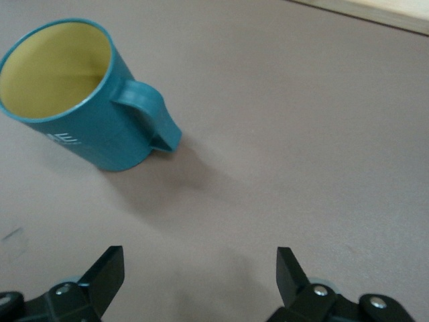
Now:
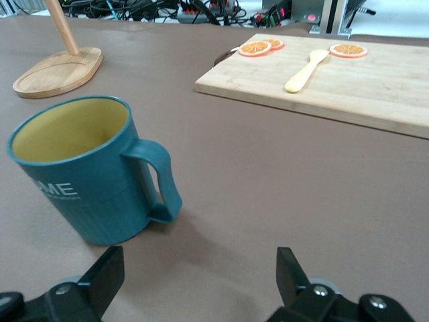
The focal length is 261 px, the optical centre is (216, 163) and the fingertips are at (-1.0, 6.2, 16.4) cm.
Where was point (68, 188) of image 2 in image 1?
[67, 137]
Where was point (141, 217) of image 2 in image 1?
[144, 147]
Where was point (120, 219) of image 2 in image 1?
[124, 153]
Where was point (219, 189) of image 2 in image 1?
[220, 112]
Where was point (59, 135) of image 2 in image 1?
[44, 68]
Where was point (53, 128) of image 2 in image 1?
[36, 62]
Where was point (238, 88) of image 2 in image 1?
out of view
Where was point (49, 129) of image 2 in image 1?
[32, 63]
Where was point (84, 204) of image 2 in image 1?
[86, 146]
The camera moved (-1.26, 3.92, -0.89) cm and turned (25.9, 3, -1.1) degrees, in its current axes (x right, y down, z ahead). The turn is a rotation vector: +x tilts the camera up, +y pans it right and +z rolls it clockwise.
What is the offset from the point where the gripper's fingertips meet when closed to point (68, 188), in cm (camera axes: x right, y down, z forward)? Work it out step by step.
Same point in image 1: (67, 137)
Lens distortion: small
Without the rotation = (67, 137) rotated by (-25.9, -3, 1.1) degrees = (38, 257)
Shift in y = 257 - 188 = 69 px
Pixels from centre = 257 - 163 = 94 px
Depth = (focal length * move down - pixels from centre * move ahead) / shift = (261 * 3.92 - 94 * (-0.89)) / 69 = (1023.12 - (-83.66)) / 69 = 1106.78 / 69 = 16.0 cm
Right of the camera = (x - centre x) * depth / focal length = (68 - 216) * 16.0 / 261 = -9.1 cm
Down from the camera = (y - centre y) * depth / focal length = (188 - 163) * 16.0 / 261 = 1.5 cm
From the fingertips = (right, down, depth) - fingertips = (-9.1, 1.5, 16.0) - (-1.0, 6.2, 16.4) = (-8.1, -4.7, -0.4) cm
Between the fingers? no
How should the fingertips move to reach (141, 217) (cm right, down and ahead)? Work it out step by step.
Same point in image 1: (144, 147)
Lens distortion: small
Without the rotation = (144, 147) rotated by (-25.9, -3, 1.1) degrees = (122, 270)
Shift in y = 270 - 217 = 53 px
Pixels from centre = 270 - 163 = 107 px
Depth = (focal length * move down - pixels from centre * move ahead) / shift = (261 * 3.92 - 107 * (-0.89)) / 53 = (1023.12 - (-95.23)) / 53 = 1118.35 / 53 = 21.1 cm
Right of the camera = (x - centre x) * depth / focal length = (141 - 216) * 21.1 / 261 = -6.1 cm
Down from the camera = (y - centre y) * depth / focal length = (217 - 163) * 21.1 / 261 = 4.4 cm
From the fingertips = (right, down, depth) - fingertips = (-6.1, 4.4, 21.1) - (-1.0, 6.2, 16.4) = (-5.1, -1.8, 4.7) cm
Between the fingers? no
